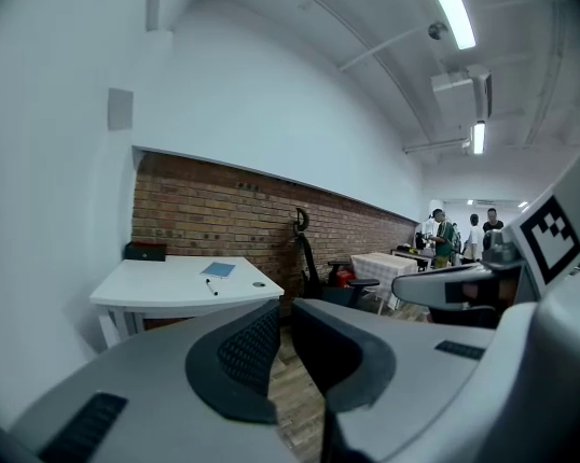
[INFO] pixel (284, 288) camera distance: 153.2 cm
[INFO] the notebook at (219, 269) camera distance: 88.0 cm
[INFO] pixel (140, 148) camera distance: 66.3 cm
